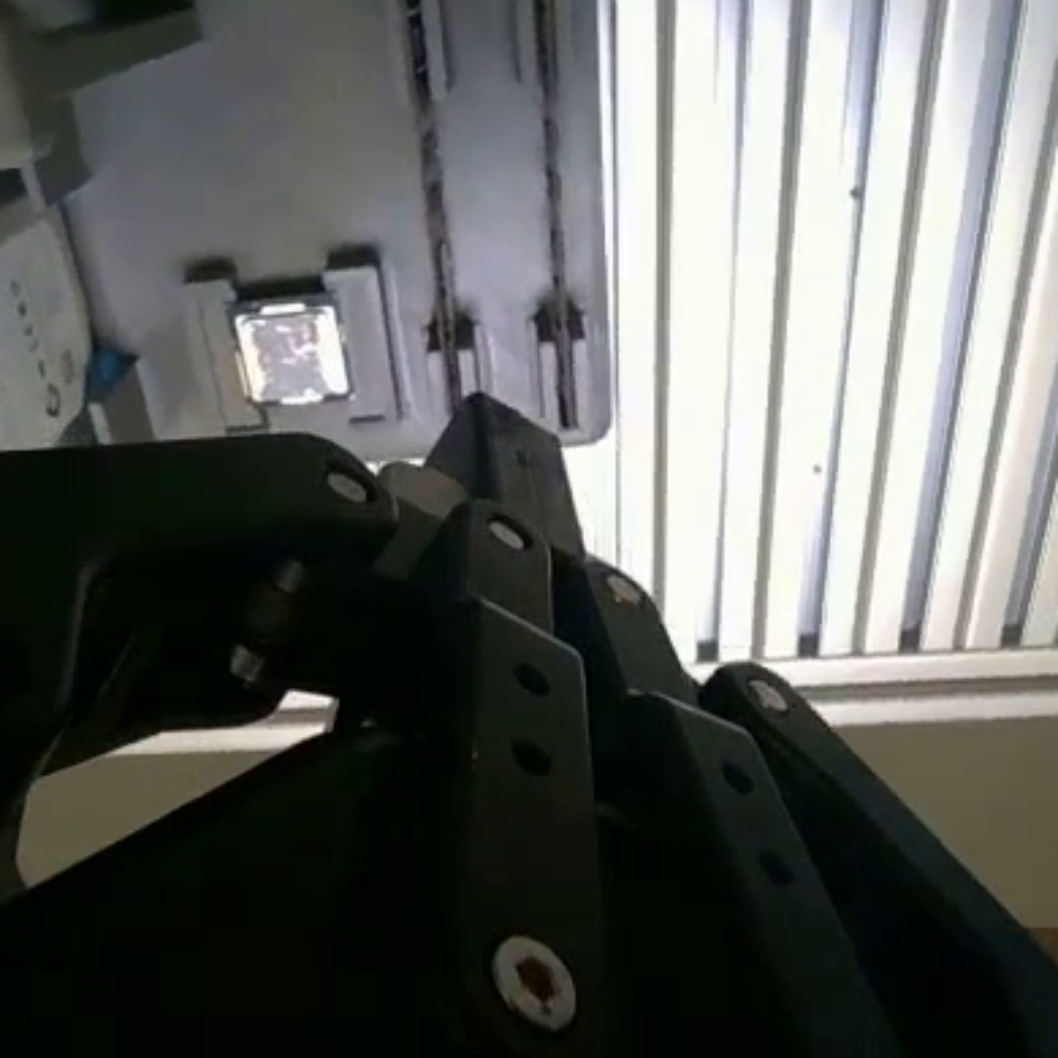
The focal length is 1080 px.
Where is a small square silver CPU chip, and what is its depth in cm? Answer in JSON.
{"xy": [286, 337], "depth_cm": 34.6}
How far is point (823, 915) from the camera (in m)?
0.078
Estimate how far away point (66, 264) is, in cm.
33.6
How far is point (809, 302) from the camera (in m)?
0.356
